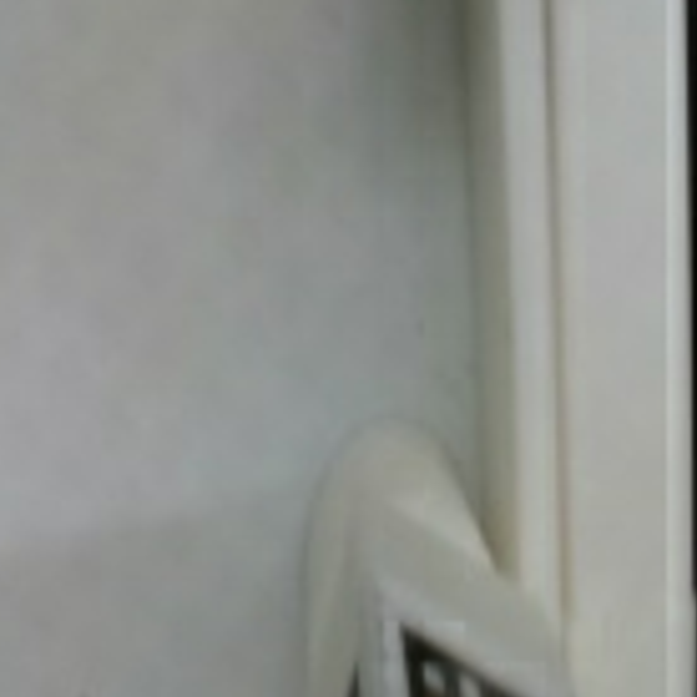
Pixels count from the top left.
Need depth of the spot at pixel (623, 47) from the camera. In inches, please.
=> 4.8 inches
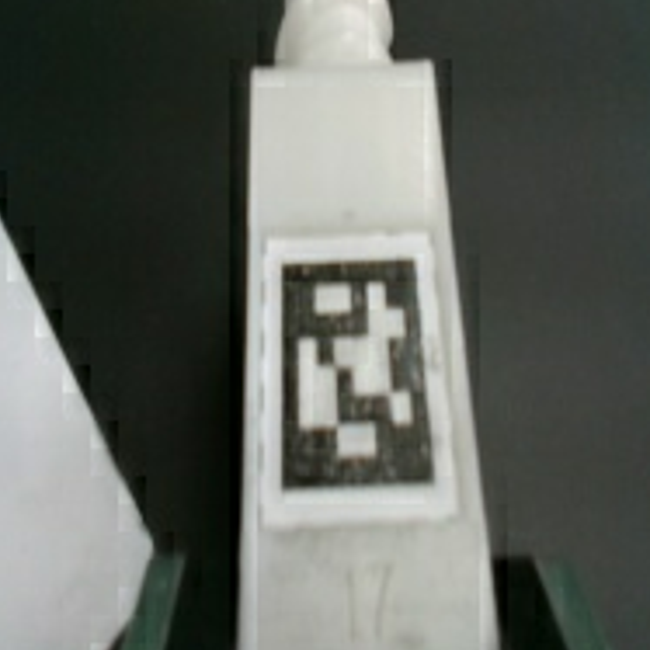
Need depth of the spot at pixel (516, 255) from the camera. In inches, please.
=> 4.8 inches
